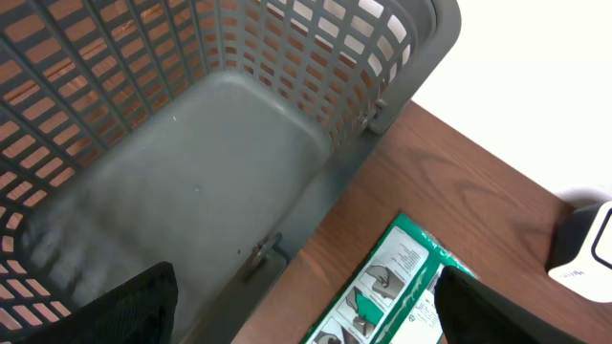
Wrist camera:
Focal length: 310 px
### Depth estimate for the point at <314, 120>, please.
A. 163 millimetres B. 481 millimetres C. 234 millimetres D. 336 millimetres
B

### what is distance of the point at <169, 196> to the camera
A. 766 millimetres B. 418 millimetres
B

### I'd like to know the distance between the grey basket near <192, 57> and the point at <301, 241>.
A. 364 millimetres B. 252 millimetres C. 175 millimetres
A

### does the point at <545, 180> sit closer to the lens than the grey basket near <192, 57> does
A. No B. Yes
A

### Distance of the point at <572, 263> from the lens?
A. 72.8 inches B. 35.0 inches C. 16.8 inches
C

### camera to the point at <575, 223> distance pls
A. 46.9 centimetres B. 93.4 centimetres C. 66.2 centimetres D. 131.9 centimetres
A

